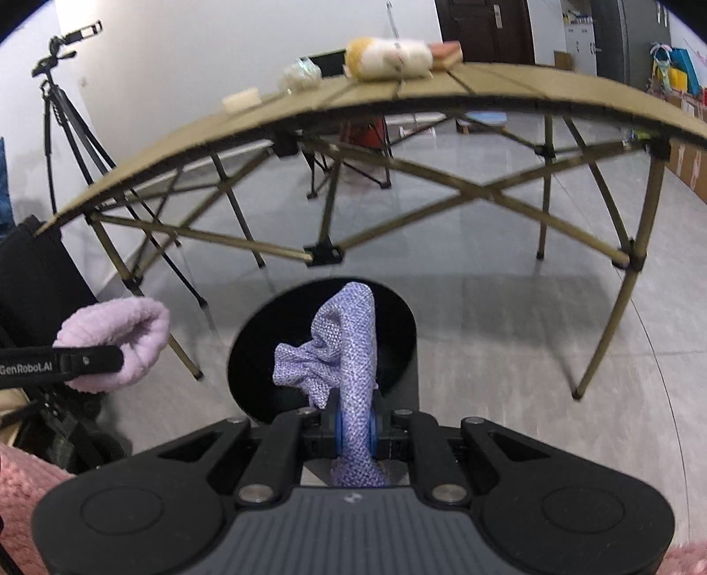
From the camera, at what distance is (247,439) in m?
0.084

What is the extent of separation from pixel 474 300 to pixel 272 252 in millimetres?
493

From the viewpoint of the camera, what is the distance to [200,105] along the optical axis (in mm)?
1709

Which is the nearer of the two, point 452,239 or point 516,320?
point 516,320

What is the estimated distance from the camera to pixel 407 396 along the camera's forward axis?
0.314m

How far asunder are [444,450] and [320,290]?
0.374 meters

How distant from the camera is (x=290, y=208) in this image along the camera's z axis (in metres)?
1.268

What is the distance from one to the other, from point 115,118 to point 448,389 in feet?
9.935

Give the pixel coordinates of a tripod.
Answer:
(66,111)

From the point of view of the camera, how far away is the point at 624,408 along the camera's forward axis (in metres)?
0.448

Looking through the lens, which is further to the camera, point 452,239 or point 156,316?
point 452,239

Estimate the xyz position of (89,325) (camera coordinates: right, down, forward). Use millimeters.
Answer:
(-184, 4, 172)

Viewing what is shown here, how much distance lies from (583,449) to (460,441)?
531mm

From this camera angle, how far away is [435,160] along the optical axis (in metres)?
1.367

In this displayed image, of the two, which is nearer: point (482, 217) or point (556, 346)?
point (556, 346)

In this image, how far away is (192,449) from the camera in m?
0.072

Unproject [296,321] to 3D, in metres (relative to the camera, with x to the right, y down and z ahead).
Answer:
(-0.081, 0.003, 0.450)

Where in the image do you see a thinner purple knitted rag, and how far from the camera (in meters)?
(345, 354), 0.128 meters

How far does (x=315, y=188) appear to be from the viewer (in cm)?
135.7
